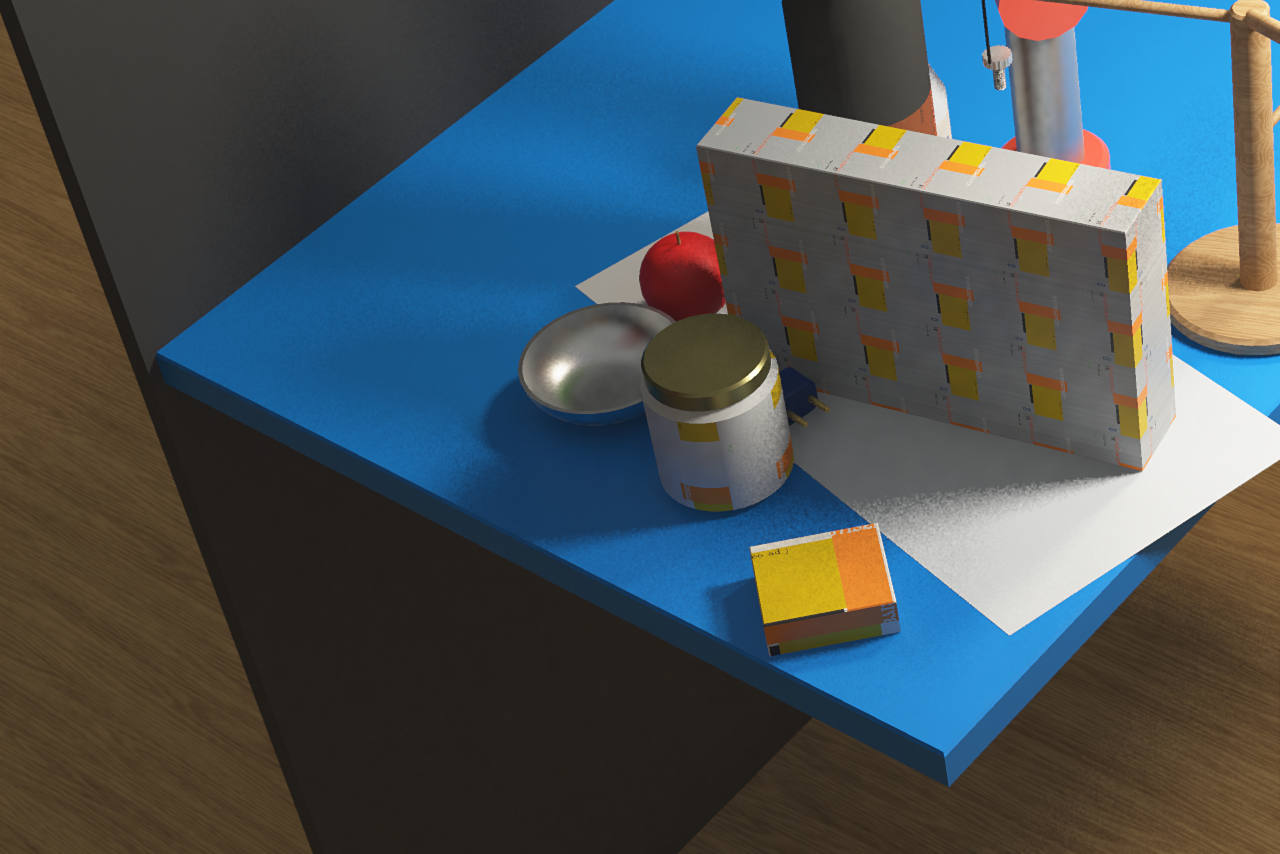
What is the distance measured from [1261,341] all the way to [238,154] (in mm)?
731

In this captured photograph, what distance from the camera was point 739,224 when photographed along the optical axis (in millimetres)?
1848

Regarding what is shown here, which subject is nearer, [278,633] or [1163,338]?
[1163,338]

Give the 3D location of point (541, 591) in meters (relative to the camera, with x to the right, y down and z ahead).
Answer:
(-0.086, 0.144, 2.520)

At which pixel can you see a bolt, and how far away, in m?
(998, 63), 1.873 m

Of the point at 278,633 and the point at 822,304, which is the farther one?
the point at 278,633

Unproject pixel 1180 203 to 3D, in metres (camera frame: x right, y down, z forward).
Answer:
(0.375, -0.155, 2.002)

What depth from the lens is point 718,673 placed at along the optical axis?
2782mm

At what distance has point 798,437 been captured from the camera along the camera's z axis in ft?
6.19

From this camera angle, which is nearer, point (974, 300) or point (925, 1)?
point (974, 300)

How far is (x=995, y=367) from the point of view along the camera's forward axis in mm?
1813

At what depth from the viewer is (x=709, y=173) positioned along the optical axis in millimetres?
1831

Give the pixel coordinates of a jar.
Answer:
(716, 412)

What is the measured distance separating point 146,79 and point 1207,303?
73.2cm

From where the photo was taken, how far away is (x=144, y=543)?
3321 millimetres

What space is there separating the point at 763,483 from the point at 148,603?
1.55 m

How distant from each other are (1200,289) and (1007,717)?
36.7 centimetres

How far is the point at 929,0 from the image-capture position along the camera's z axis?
224.1 cm

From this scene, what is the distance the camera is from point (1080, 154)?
1.99 metres
